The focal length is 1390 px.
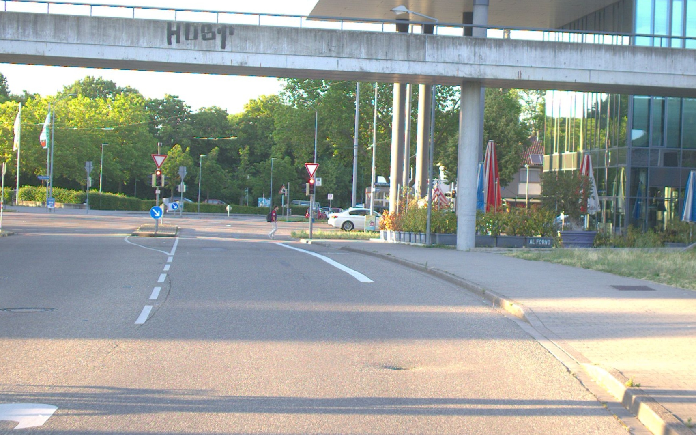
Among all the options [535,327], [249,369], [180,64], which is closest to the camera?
[249,369]

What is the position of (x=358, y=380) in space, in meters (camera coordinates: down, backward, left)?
(1.39, -11.87, -0.09)

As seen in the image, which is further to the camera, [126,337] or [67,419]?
[126,337]

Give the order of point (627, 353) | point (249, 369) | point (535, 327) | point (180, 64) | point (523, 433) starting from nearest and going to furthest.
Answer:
point (523, 433) → point (249, 369) → point (627, 353) → point (535, 327) → point (180, 64)

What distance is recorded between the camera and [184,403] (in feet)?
34.2

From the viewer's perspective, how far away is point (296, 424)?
9.52 meters

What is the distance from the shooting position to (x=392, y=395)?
11043mm

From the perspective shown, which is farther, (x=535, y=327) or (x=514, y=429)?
(x=535, y=327)

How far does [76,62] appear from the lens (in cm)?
4505

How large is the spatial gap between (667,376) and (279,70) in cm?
3424

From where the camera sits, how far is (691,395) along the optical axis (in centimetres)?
1038

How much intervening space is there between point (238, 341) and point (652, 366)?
4.55 meters

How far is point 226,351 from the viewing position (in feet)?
45.9

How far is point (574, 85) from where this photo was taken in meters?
46.6

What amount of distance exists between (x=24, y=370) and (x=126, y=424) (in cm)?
319

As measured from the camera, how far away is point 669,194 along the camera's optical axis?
68284mm

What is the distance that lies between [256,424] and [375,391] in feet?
6.37

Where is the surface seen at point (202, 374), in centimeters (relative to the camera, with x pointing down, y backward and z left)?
(136, -1212, 127)

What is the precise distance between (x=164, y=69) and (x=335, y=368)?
3455 centimetres

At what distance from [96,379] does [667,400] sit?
4.69 meters

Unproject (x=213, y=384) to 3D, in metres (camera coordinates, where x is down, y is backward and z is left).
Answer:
(1.36, -11.47, 1.11)

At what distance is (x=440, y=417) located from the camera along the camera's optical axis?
9.88 meters

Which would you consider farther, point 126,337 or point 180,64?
point 180,64
